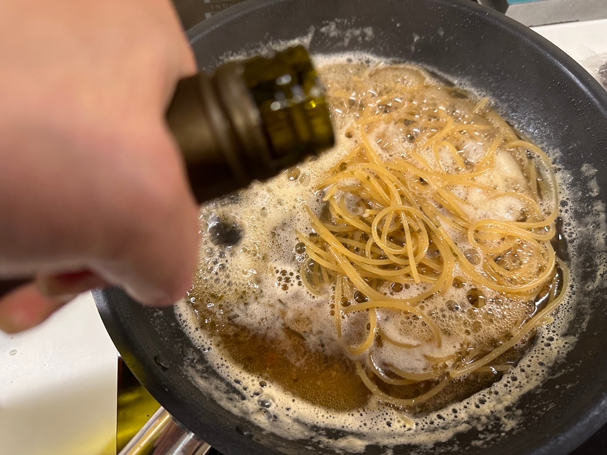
Q: what depth is the olive oil bottle at <249, 121> at
I need it in cm.
A: About 14.9cm.
Q: I'd like the distance from the camera to pixel <318, 119>. I need it in cm.
A: About 16.0cm.
Q: Give me the depth of pixel <113, 232>. I need it in cm.
A: About 14.6cm.
Q: Estimate how far from the lens pixel <27, 199> is. I need it in cm.
A: About 13.6cm.
Q: distance camera pixel <41, 2>
I need it in cm.
A: About 14.5cm.
Q: Find the distance between the olive oil bottle at <249, 121> and pixel <41, 2>. I need it in cm.
A: About 6.2cm.
Q: How much distance lies between pixel <113, 232> and pixel <27, 199>, point to point? I need it in cm.
A: About 2.2cm.
